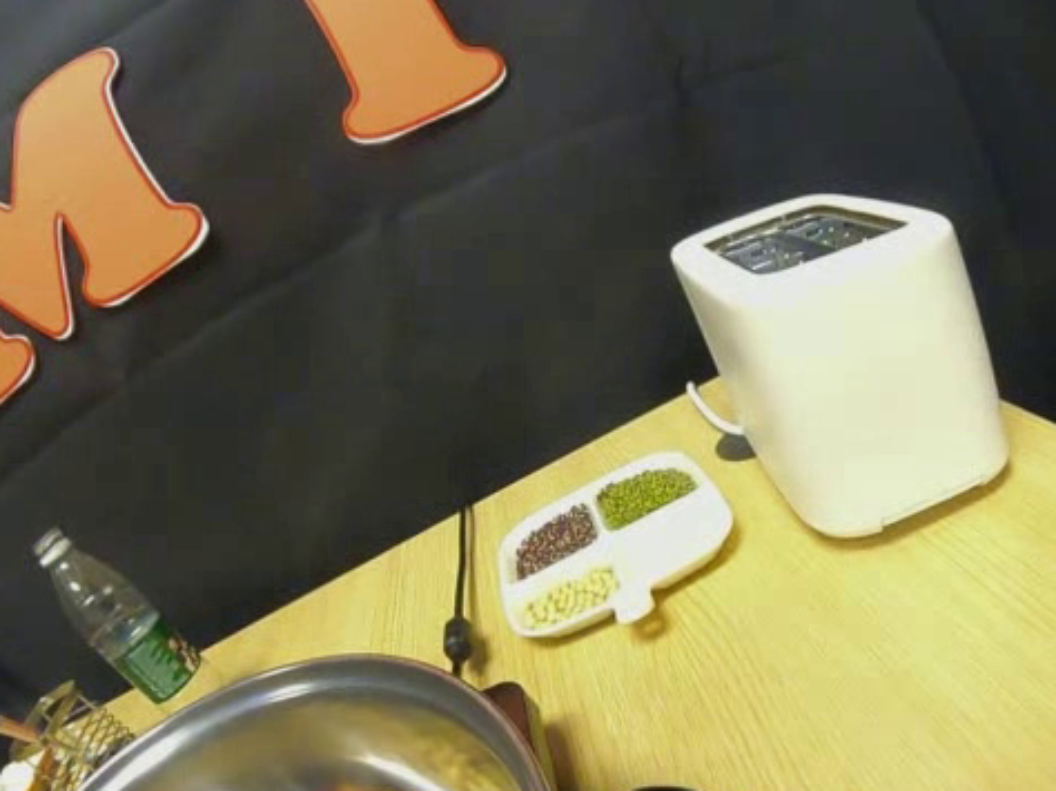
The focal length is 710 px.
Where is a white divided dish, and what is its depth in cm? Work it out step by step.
Position in the image: (665, 544)
Edge pixels: (505, 605), (722, 497)
Size in pixels = sqrt((722 - 505)**2 + (605 - 497)**2) = 242 px
Actual size ~ 15.4 cm
Depth = focal length * actual size / size in pixels = 710 * 15.4 / 242 = 45.2 cm
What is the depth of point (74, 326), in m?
0.516
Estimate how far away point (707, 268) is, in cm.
31.8
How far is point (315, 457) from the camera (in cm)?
64.8
